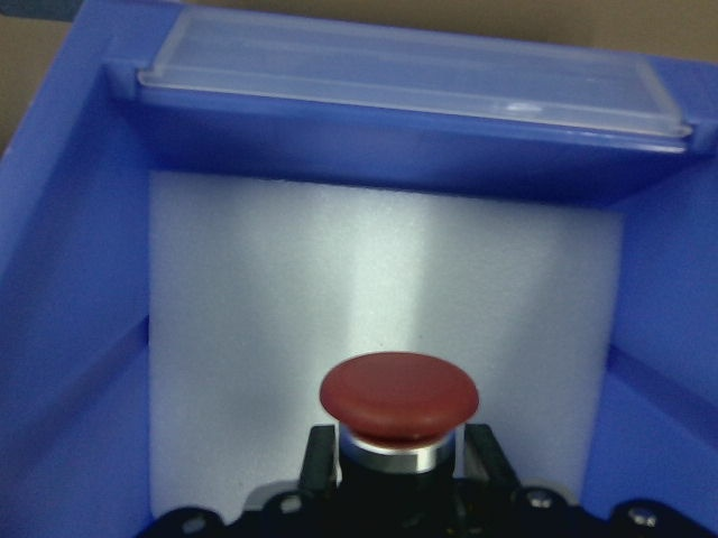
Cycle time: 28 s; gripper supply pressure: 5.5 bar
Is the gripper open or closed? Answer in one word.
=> Closed
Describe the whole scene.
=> The camera looks down into a blue plastic bin with a pale, flat bottom and a clear label holder on its rim. At the lower edge, a dark gripper is around a part with a rounded red top and a shiny metal collar. Nothing else is visible inside the bin.
How far back from the lens is the point at (493, 176)?
=> around 17.8 cm
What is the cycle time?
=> 28 s
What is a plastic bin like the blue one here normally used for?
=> It is normally used for holding, sorting or carrying items.
Is the camera more than 40 cm away from the point at (162, 144)? Yes or no?
=> no
What depth would a depth sensor at the camera report for the red-capped button seen at (398, 395)?
=> around 13.2 cm
